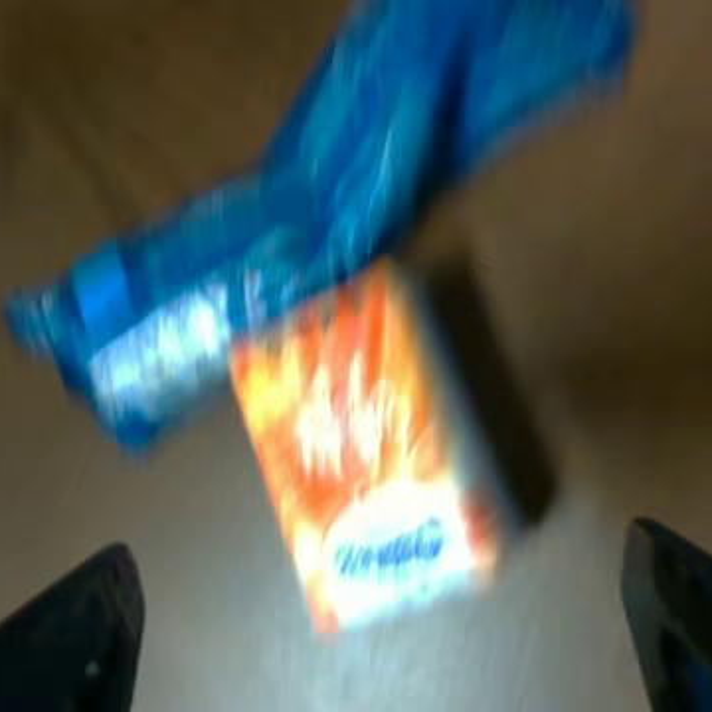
[request] In the direction the gripper is pointing, how far off is the blue pouch? Round it. Reply in plain English.
[reply] The remaining forward travel before the fingers are even with the blue pouch is 9 centimeters.
[request] Give me the in-plane correction for aiming the gripper at the blue pouch. Round it. Reply in plain English.
[reply] For a straight-on approach to the blue pouch, shift the end effector 2 centimeters right and 7 centimeters up.
